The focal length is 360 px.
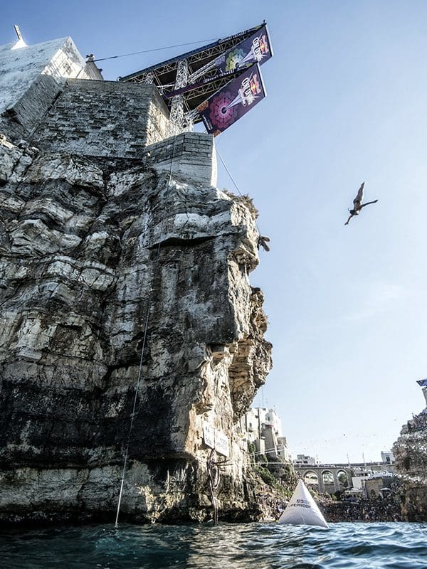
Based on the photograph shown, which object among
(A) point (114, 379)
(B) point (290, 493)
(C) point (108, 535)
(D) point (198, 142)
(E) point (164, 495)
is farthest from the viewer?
(B) point (290, 493)

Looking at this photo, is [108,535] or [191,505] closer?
[108,535]

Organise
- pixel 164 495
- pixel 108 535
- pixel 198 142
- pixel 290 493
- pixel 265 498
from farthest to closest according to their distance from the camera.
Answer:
pixel 290 493, pixel 265 498, pixel 198 142, pixel 164 495, pixel 108 535

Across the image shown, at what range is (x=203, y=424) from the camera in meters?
6.66

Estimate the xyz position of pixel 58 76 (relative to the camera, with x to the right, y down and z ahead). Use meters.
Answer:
(-6.53, -8.78, 15.14)

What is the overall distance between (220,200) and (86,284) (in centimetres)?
381

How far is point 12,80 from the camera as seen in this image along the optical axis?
1438 centimetres

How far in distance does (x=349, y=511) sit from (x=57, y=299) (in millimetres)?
34147

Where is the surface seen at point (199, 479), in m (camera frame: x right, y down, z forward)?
(-0.26, 3.67, 6.77)

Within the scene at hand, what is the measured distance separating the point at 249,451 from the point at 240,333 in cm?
3993

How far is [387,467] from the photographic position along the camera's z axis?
200 ft

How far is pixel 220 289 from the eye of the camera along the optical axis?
734 centimetres

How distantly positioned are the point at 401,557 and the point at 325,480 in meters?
65.7

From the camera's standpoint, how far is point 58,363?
6754mm

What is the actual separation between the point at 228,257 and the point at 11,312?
178 inches

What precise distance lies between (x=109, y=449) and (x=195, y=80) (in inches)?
876

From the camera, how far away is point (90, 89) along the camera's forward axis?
1458 centimetres

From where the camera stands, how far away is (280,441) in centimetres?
5753

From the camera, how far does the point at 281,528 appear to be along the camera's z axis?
25.5 feet

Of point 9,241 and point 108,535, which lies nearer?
point 108,535

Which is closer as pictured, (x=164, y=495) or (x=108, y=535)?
(x=108, y=535)

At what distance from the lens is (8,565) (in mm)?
3506

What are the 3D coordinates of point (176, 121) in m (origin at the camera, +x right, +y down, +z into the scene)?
(-1.83, -8.13, 17.95)
